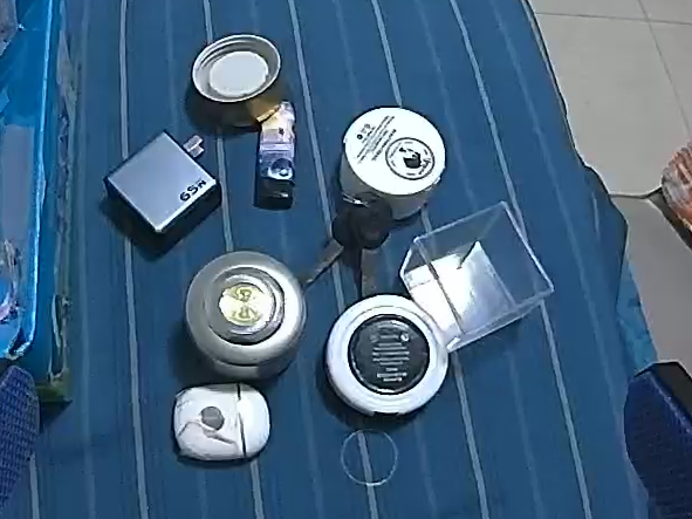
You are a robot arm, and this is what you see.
Q1. A crop window is centered on the metal lid. To re-center it on the white jar, which way should it slide, left or right?
A1. right

Q2. To pass between the grey charger and the white jar without going around either, which side of the white jar should the fingers skim past, left or right?
A2. left

Q3. If I tell a helper to swap the grey charger with the lighter, in which direction would they carry the grey charger across the image, left or right?
A3. right

